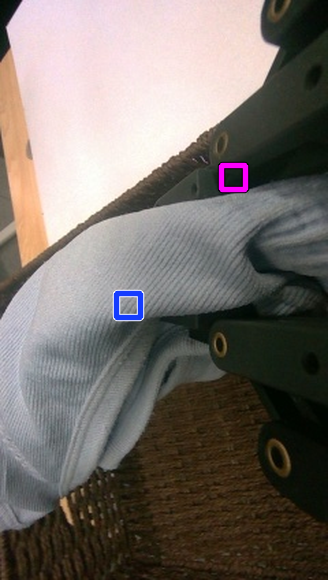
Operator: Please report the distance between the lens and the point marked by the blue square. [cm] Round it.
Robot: 7
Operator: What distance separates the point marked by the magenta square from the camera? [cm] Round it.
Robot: 7
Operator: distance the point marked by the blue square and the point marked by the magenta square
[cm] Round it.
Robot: 4
